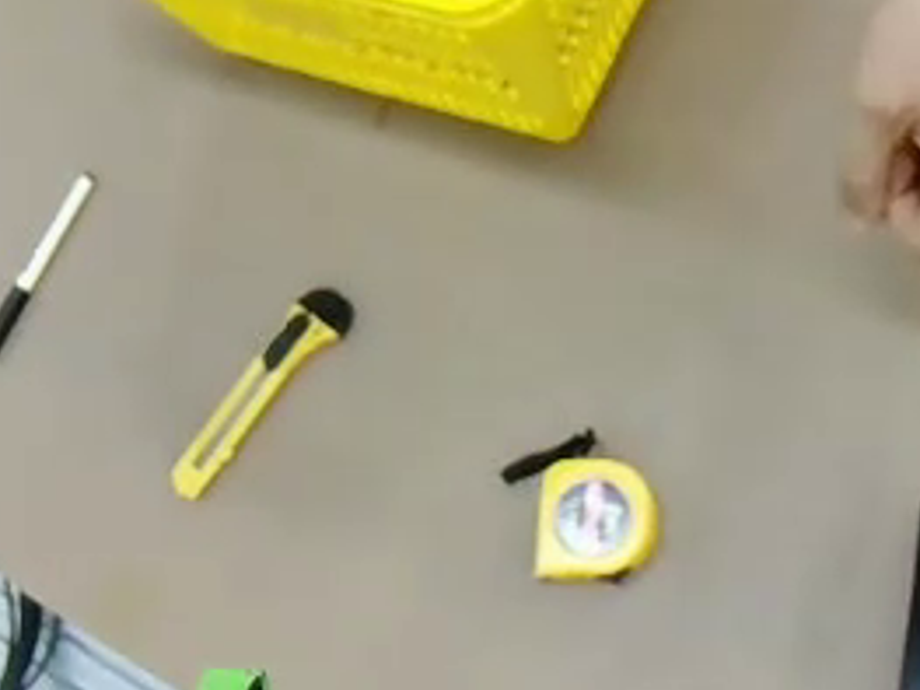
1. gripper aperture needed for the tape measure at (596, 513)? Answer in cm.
5.7 centimeters
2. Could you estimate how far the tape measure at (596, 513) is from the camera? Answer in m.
0.615 meters
